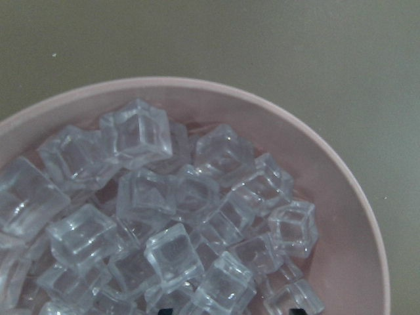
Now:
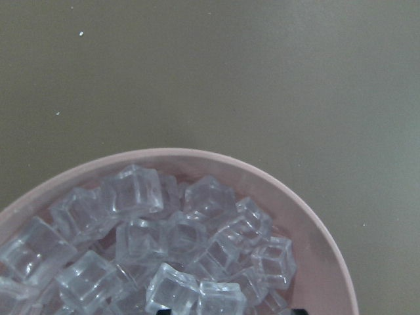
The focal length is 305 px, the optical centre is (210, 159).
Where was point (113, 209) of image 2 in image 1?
[114, 151]
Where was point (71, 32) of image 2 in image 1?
out of view
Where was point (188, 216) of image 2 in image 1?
[199, 170]
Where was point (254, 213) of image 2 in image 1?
[274, 171]
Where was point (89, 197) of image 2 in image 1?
[86, 140]
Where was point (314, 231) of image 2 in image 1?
[345, 192]
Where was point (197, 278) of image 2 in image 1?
[206, 241]
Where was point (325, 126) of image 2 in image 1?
[351, 88]
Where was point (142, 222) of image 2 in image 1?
[148, 173]
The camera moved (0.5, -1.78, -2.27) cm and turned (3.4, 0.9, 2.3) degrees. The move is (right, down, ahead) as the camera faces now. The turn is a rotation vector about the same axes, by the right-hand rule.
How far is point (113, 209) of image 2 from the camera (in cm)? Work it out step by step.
Match in image 1: (114, 151)
Lens distortion: small
Without the rotation = (114, 151) rotated by (-3.4, -0.9, -2.3) degrees = (109, 173)
Disparity in y = 173 - 209 = -36 px
Pixels from centre = 173 - 159 = 14 px
Depth = (focal length * move down - pixels from centre * move ahead) / disparity = (305 * (-1.78) - 14 * (-2.27)) / (-36) = (-542.9 - (-31.78)) / (-36) = -511.12 / (-36) = 14.2 cm
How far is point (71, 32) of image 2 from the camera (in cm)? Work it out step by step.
Match in image 1: out of view, so can't triangulate
Depth by eye ≈ 21.9 cm
